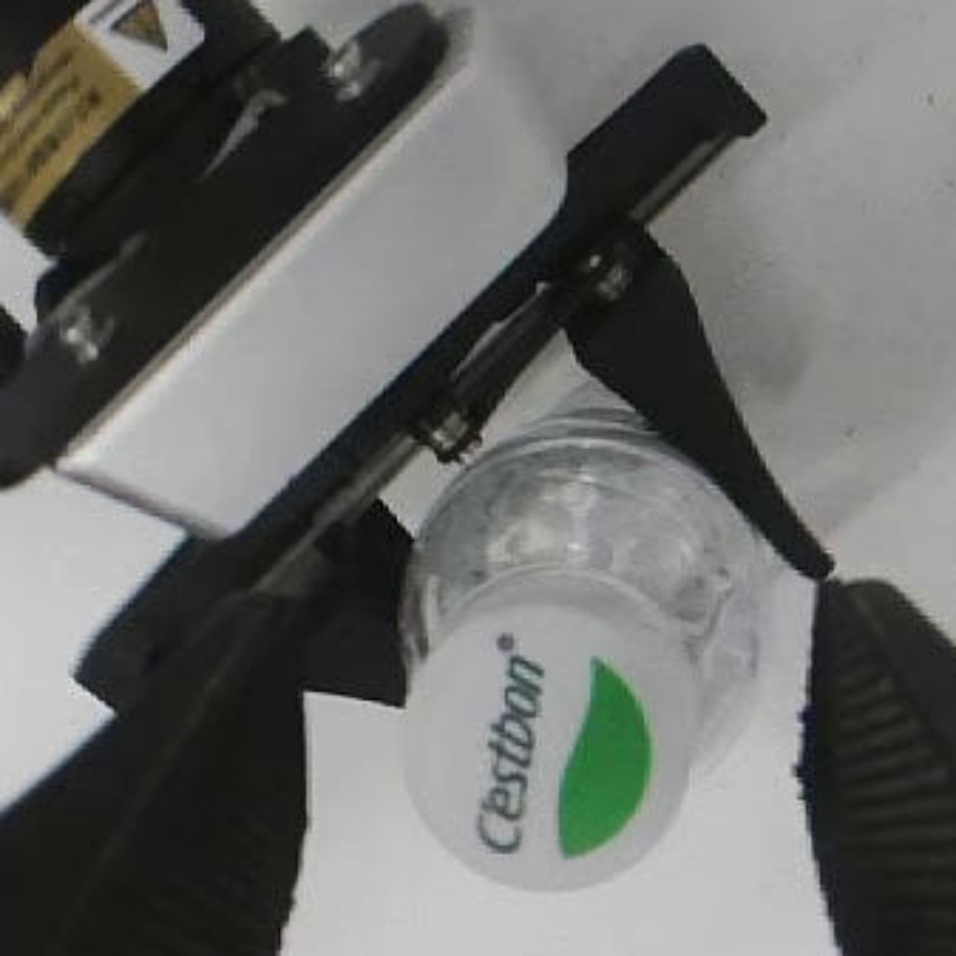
Input: How deep is the cap at pixel (546,756) relative to the fingertips, in the gripper's pointing direction?
Output: 1.2 inches
Input: To point directly at the cap at pixel (546,756), which way does the arm need to shift in the wrist camera view, upward or downward?
Output: down
